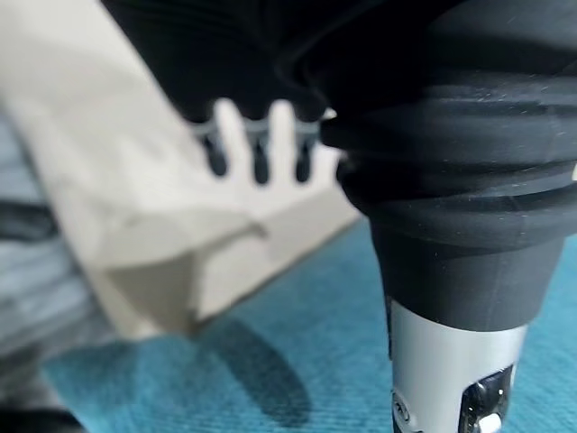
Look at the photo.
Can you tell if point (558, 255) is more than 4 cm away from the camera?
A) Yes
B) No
A
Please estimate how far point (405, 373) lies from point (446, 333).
2.3 cm.
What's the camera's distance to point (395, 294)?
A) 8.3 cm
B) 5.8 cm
A
